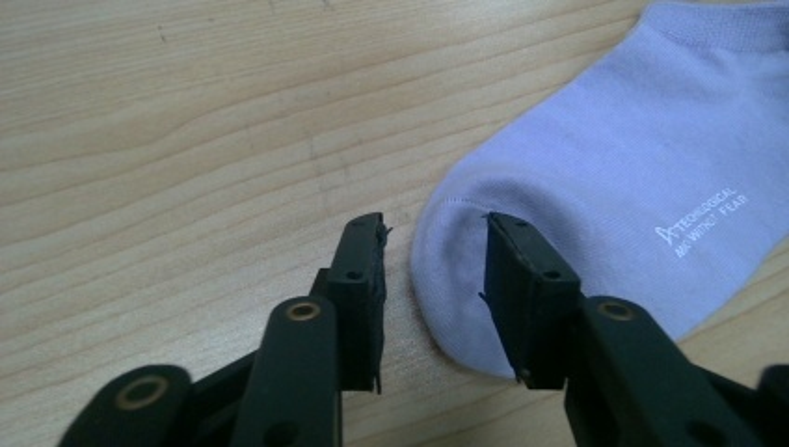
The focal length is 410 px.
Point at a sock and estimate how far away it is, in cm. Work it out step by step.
Location: (639, 164)
Opposite edges: (551, 98), (719, 305)
Size in pixels = √((719 − 551)² + (305 − 98)²) = 267 px
Physical size ≈ 8.2 cm
Depth = focal length × physical size / size in pixels = 410 × 8.2 / 267 = 12.6 cm
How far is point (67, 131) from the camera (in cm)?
13.6
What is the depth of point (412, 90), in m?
0.146
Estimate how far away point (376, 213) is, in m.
0.120
